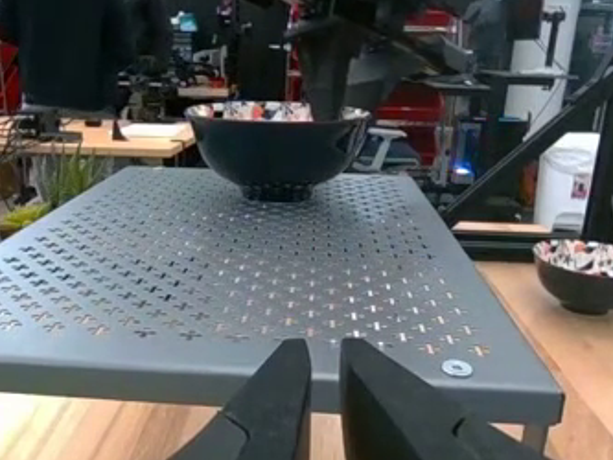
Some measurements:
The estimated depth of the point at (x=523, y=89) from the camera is 4379 mm.
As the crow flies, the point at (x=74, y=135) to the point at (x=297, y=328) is 2131 mm.
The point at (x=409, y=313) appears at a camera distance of 224 mm.
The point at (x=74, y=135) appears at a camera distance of 2131 mm.
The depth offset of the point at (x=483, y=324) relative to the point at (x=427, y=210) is -159 mm.
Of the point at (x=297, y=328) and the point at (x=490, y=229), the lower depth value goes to the point at (x=297, y=328).
